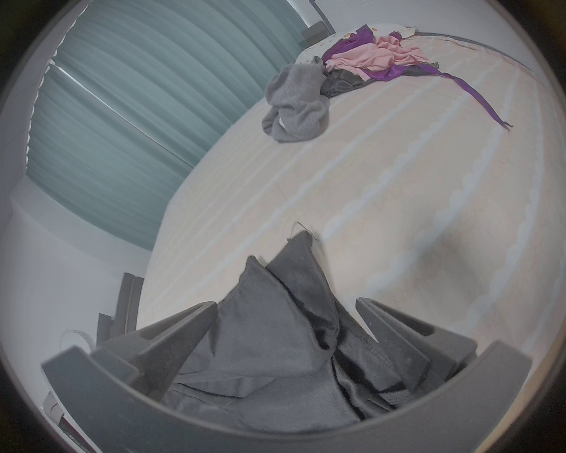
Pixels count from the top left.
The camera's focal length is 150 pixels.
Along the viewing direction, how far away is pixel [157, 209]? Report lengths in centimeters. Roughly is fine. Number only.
155
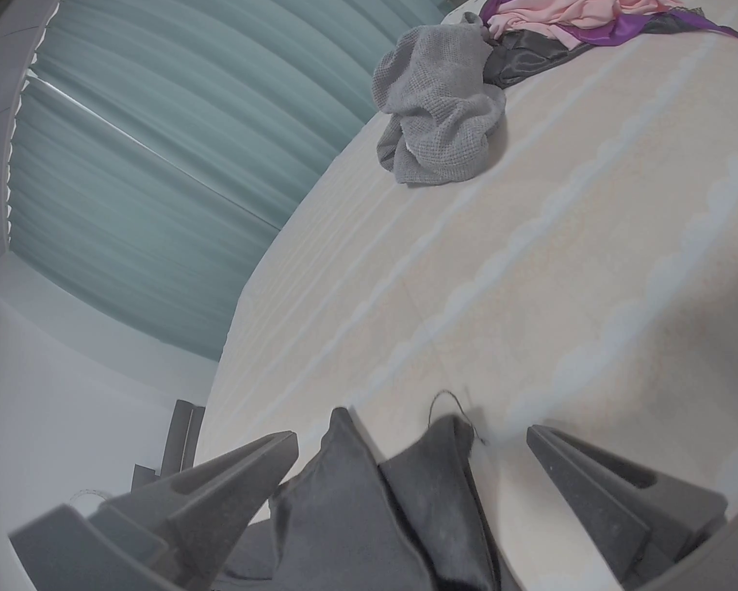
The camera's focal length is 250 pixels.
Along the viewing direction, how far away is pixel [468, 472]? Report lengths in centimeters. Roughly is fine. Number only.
9
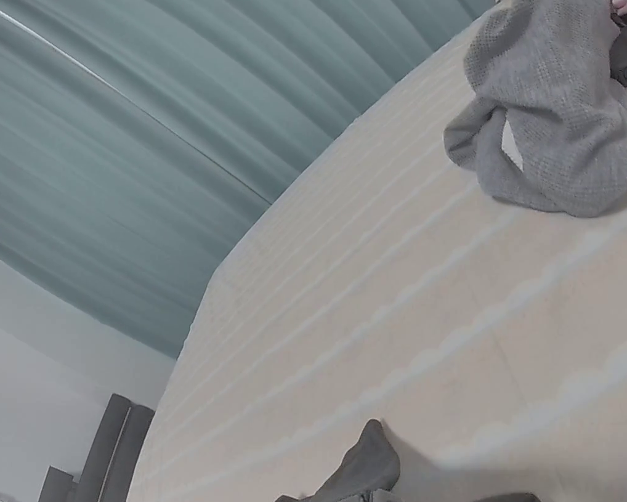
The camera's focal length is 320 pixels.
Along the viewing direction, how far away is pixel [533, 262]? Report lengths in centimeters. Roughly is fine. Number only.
19
